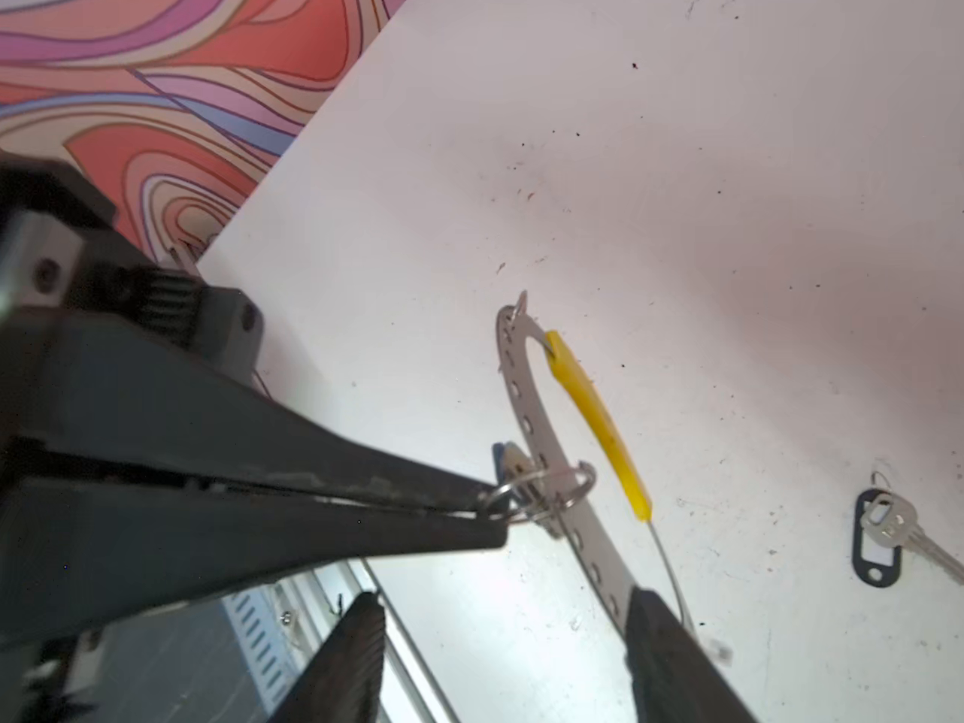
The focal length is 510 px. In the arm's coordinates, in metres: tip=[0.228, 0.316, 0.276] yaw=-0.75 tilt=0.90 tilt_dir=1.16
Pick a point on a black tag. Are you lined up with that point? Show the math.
Black tag: at (877, 575)
Spot straight below the gripper: (655, 561)
Error right in the image ≈ 0.119 m
Error up in the image ≈ -0.006 m
Image right, in the arm's axes = (cos(yaw), sin(yaw)) = (cos(-0.75), sin(-0.75)) = (0.732, -0.682)
Image up, in the arm's axes = (-sin(yaw), cos(yaw)) = (0.682, 0.732)
Move = error right × image right + error up × image up = 0.119 × (0.732, -0.682) + (-0.006) × (0.682, 0.732) = (0.083, -0.086) m
Goal = tip + move = (0.228, 0.316) + (0.083, -0.086) = (0.311, 0.230) m
Distance to move = √(0.083² + (-0.086)²) = 0.120 m
Lined up (within 0.02 m)? 0.120 ≥ 0.02, so no
